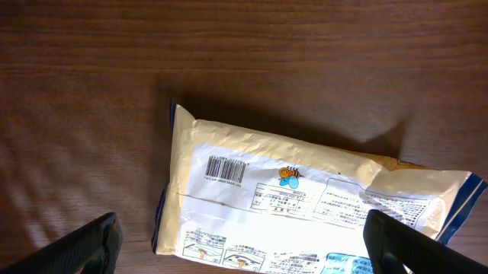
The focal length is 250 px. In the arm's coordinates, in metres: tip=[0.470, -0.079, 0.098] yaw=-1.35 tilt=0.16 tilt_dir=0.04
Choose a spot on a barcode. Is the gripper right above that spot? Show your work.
Barcode: pixel (226, 168)
Going straight down, the gripper lands at: (240, 157)
Error right in the image ≈ -0.010 m
Error up in the image ≈ -0.007 m
Image right, in the arm's axes = (cos(yaw), sin(yaw)) = (cos(-1.35), sin(-1.35)) = (0.219, -0.976)
Image up, in the arm's axes = (-sin(yaw), cos(yaw)) = (0.976, 0.219)
Move = error right * image right + error up * image up = -0.010 * (0.219, -0.976) + (-0.007) * (0.976, 0.219) = (-0.009, 0.008) m
Target = tip + move = (0.470, -0.079) + (-0.009, 0.008) = (0.461, -0.071) m
Length of the move = sqrt((-0.009)^2 + 0.008^2) = 0.012 m
Lined up (within 0.02 m)? 0.012 < 0.02, so yes
